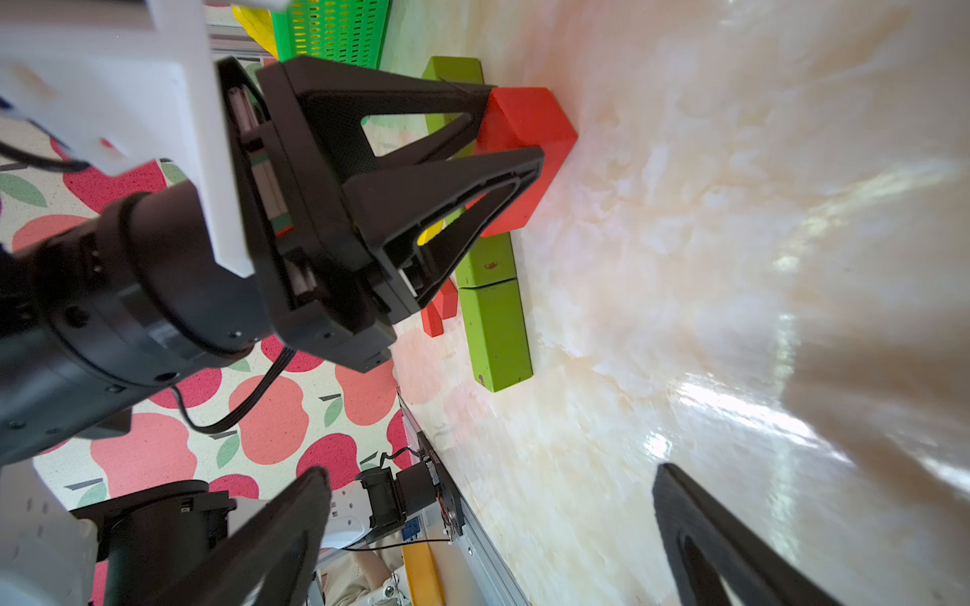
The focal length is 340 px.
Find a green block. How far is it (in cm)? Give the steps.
Location: (490, 304)
Opposite edges: (487, 286), (505, 387)
Span in the image = sqrt((505 - 487)^2 + (387 - 286)^2) = 103 px
Physical span: about 5.9 cm
Distance = focal length * physical span / span in the image = 340 * 5.9 / 103 = 19.5 cm
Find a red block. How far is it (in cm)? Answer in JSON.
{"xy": [527, 120], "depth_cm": 13.6}
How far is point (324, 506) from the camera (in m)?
0.095
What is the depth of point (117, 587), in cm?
23.6
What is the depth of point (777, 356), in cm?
9.7
